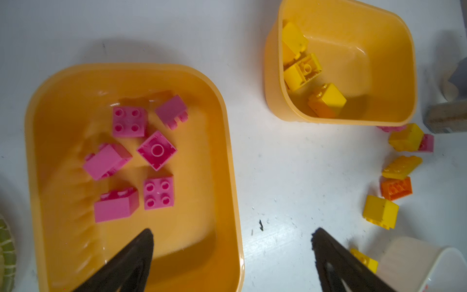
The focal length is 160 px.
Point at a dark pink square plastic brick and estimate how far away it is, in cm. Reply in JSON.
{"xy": [159, 195], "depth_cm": 18.9}
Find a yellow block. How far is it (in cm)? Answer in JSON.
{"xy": [380, 212], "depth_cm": 27.8}
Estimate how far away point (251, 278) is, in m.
0.24
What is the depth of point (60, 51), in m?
0.19
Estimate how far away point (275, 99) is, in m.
0.22
